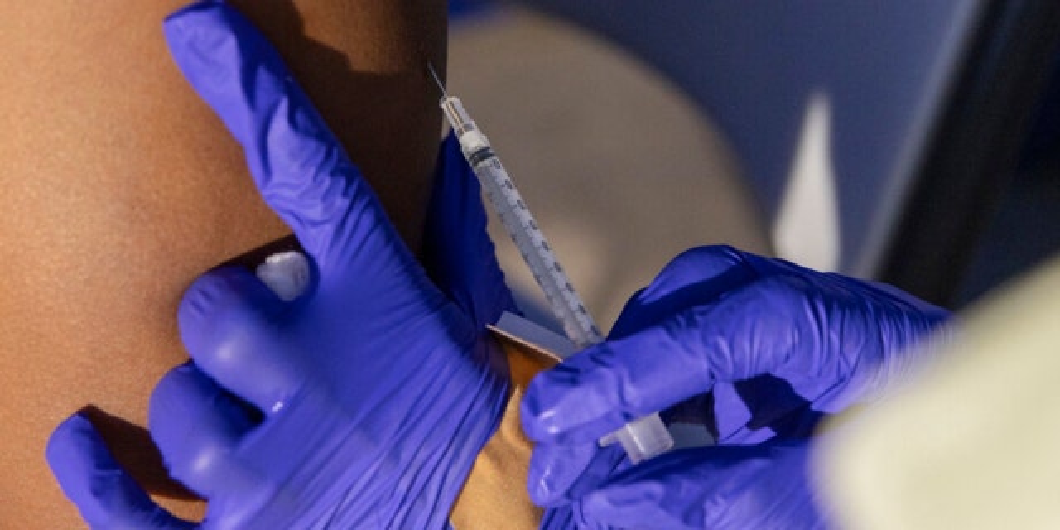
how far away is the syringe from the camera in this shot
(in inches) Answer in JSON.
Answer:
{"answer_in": 15.7}
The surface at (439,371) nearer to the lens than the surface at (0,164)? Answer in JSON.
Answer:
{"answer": false}
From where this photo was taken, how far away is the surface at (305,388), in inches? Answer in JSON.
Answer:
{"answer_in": 13.6}
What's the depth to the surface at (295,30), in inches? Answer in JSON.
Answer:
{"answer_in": 13.0}
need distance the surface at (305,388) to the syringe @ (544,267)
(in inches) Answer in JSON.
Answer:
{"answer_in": 3.2}
